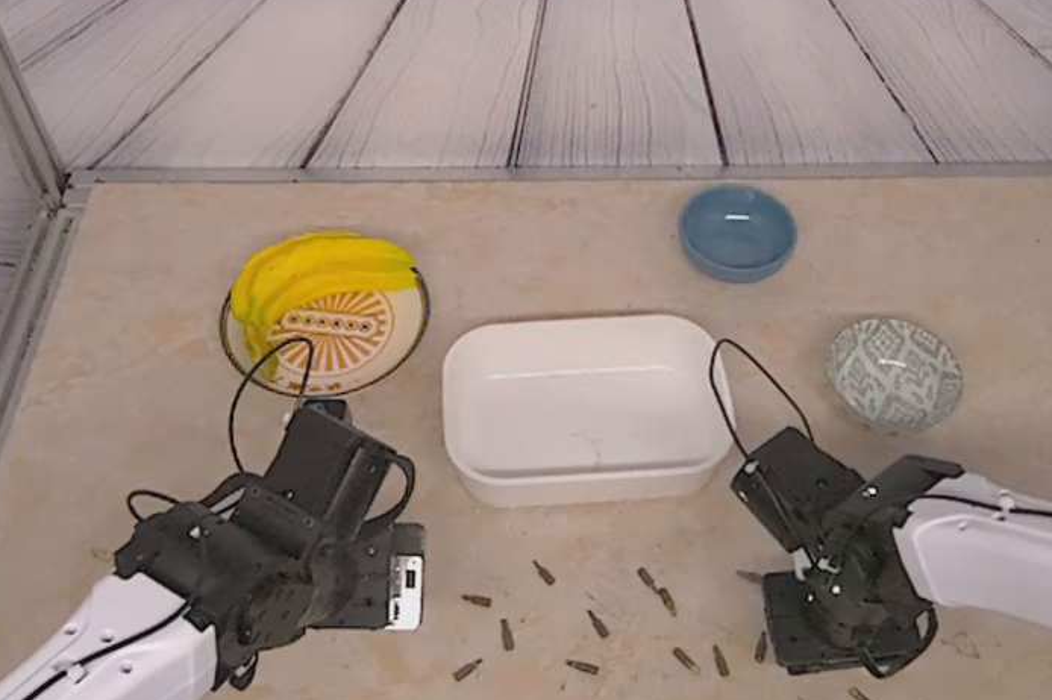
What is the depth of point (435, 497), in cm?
98.4
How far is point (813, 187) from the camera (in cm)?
122.6
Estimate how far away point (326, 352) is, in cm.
107.9
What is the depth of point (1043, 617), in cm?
57.4
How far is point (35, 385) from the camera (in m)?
1.07
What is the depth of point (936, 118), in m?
1.22
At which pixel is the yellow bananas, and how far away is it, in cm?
(276, 276), 107.4 cm
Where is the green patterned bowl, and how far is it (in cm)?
(892, 376), 105.0 cm
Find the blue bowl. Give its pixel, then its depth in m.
(728, 232), 1.155 m
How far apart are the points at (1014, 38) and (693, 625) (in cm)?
66.3
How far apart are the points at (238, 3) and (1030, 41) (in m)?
0.79
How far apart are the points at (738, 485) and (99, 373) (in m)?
0.62
